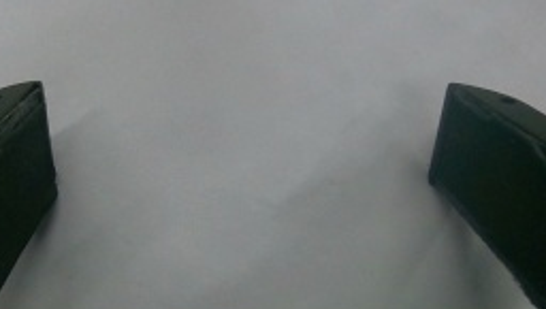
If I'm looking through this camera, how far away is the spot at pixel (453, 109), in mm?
89 mm
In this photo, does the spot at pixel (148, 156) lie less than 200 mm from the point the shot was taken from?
yes
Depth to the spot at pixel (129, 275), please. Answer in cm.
9.3 cm
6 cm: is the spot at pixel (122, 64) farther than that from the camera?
yes
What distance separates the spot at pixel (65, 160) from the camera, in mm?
98 mm
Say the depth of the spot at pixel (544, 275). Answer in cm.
7.4 cm
